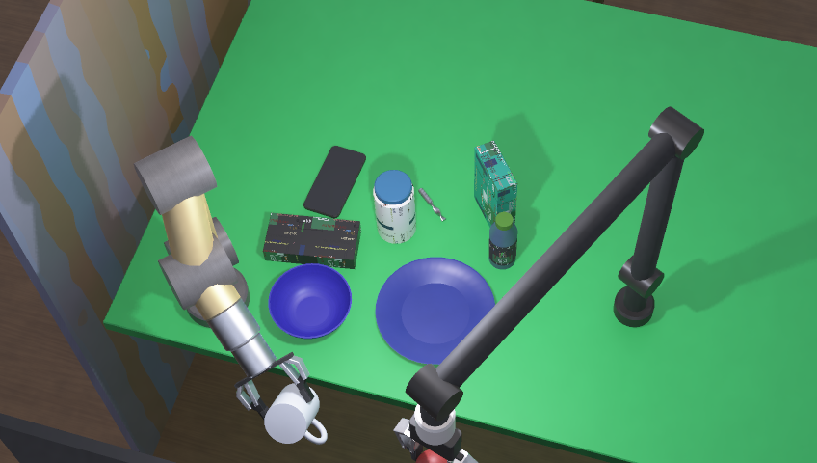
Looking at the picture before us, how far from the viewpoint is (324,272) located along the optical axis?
2362 mm

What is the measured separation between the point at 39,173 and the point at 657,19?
4.129ft

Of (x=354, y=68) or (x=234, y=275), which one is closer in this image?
(x=234, y=275)

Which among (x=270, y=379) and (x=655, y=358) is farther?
(x=270, y=379)

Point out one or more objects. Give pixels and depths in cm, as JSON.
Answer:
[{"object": "jar", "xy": [394, 206], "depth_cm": 231.1}, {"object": "phone", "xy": [334, 181], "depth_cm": 248.9}]

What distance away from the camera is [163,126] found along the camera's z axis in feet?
8.651

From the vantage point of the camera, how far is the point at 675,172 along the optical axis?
1.922 metres

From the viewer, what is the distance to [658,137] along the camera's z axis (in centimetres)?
185.2

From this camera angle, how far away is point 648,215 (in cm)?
203.6

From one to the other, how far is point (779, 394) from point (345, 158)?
897 mm

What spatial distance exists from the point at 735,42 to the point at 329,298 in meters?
0.969

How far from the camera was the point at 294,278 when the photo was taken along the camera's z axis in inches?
93.09

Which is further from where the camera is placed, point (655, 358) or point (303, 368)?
point (655, 358)

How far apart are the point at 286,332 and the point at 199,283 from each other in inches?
11.07

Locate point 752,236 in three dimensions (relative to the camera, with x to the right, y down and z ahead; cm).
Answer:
(62.5, 1.0, 240.4)

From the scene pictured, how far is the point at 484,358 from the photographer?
5.823 feet

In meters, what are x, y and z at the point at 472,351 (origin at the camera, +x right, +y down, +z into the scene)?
(0.085, 0.160, 1.765)

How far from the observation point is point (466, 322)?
2.334m
